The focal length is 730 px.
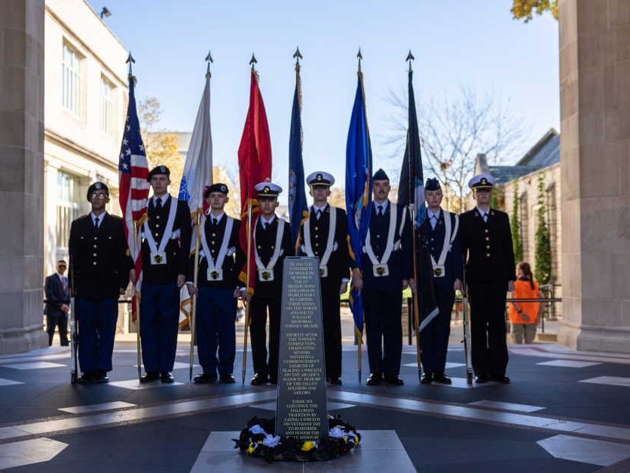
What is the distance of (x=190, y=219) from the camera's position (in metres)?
7.50

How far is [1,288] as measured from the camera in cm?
908

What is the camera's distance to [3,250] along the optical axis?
29.9ft

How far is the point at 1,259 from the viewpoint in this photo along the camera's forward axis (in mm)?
9085

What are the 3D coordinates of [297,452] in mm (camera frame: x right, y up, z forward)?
(-103, -1249, 4249)

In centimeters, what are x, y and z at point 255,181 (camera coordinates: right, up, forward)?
(-64, 59, 784)

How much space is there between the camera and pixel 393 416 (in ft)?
18.1

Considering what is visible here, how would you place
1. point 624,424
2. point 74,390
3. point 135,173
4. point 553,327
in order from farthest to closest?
point 553,327
point 135,173
point 74,390
point 624,424

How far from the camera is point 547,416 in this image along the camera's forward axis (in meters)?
5.47

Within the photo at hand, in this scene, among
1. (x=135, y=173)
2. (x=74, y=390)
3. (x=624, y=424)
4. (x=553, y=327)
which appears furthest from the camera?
(x=553, y=327)

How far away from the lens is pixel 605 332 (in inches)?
360

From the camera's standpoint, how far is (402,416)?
216 inches

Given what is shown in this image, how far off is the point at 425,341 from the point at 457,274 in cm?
74

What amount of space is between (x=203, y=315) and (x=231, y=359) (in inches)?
20.7

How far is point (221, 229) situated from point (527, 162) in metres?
46.0

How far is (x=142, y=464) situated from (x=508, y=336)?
1436 centimetres

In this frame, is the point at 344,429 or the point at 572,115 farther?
the point at 572,115

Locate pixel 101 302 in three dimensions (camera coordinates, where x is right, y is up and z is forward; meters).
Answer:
(-2.18, -0.67, 7.47)

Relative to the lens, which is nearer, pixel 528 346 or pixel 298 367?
pixel 298 367

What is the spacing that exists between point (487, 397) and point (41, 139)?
6.78 m

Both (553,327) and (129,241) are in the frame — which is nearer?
(129,241)

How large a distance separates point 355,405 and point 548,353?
4.39 meters

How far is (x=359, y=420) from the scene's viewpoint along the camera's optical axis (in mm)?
5343
